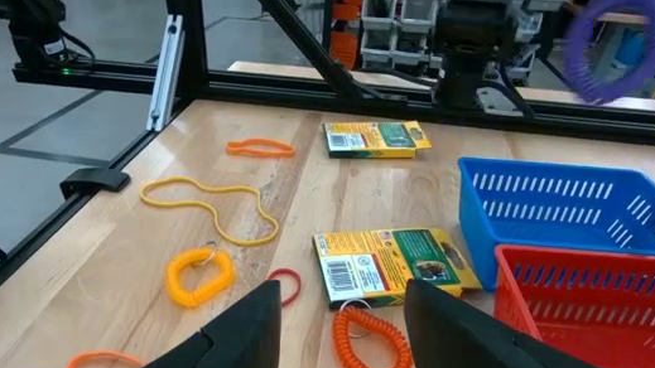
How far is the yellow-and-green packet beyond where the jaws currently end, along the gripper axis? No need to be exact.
0.18 metres
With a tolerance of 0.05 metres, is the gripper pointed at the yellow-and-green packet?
Nope
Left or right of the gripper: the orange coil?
Right
